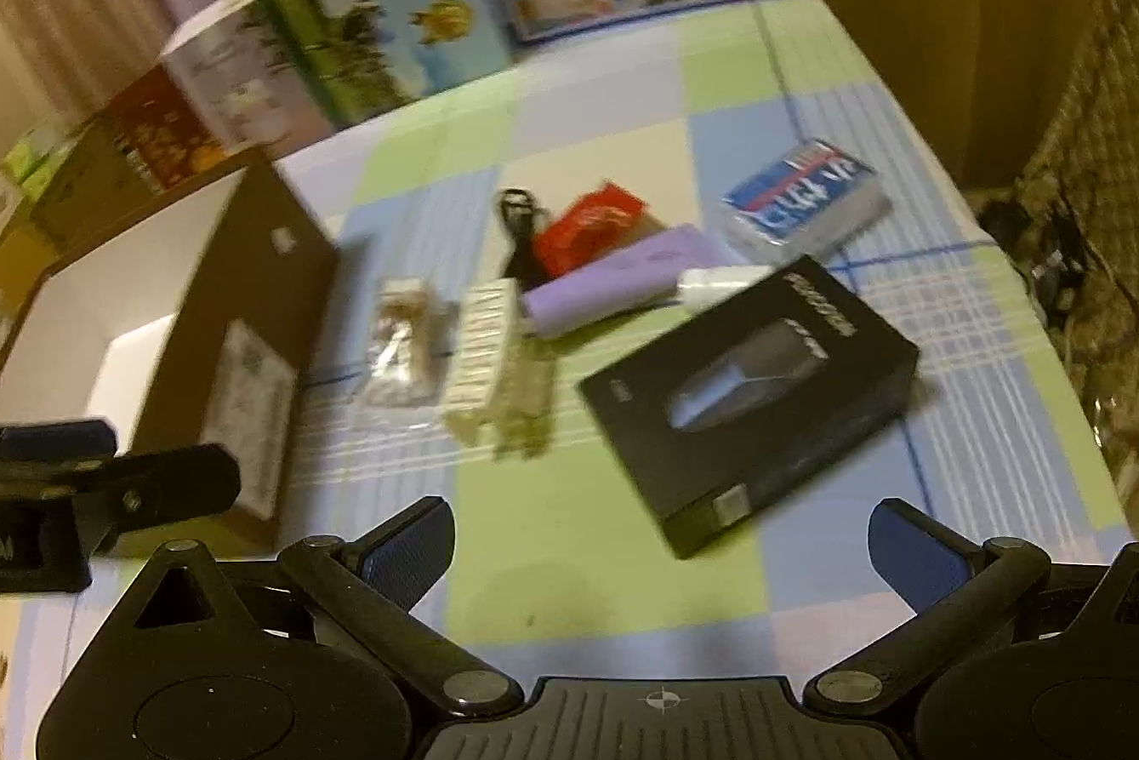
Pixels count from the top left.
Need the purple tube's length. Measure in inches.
4.6

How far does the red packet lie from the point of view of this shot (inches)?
14.6

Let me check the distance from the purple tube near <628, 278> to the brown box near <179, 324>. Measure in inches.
9.9

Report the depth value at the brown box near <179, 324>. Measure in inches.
10.4

